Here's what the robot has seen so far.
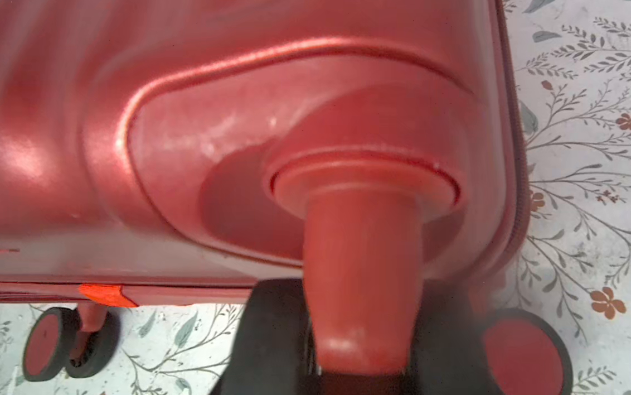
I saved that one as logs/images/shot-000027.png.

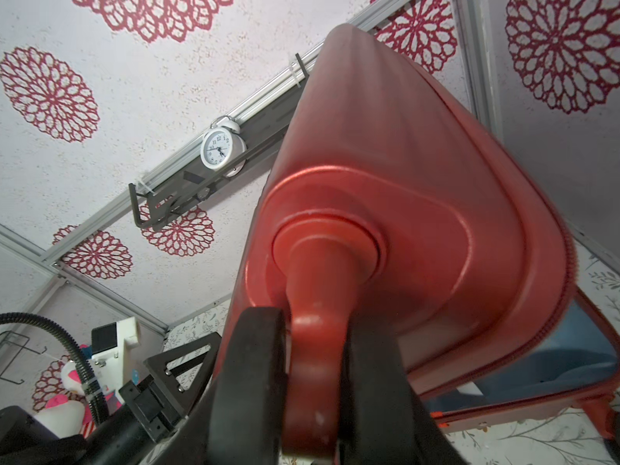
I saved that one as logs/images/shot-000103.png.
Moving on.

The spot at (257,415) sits 6 centimetres from the camera.
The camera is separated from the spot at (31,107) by 54 centimetres.
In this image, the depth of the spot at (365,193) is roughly 9 centimetres.
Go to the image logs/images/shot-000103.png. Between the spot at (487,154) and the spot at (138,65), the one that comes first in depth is the spot at (487,154).
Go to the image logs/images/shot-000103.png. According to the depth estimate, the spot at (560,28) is 34 centimetres from the camera.
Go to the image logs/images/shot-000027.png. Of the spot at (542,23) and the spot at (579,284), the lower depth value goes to the spot at (579,284).
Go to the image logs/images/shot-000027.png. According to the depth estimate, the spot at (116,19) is 10 centimetres from the camera.
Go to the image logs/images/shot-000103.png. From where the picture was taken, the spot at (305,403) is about 7 centimetres away.
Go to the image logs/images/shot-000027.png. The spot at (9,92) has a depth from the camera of 10 centimetres.
